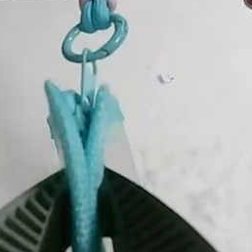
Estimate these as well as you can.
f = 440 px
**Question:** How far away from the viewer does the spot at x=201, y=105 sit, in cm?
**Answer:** It's about 48.3 centimetres away.

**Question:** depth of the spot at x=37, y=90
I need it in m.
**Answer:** Close to 0.473 metres.

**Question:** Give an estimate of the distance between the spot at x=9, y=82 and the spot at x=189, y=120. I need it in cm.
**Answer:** It comes to 19.9 centimetres.

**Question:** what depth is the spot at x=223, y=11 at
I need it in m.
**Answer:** Depth: 0.591 metres.

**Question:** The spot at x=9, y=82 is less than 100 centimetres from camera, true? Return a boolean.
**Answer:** true

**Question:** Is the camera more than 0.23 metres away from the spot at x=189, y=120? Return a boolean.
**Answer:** true

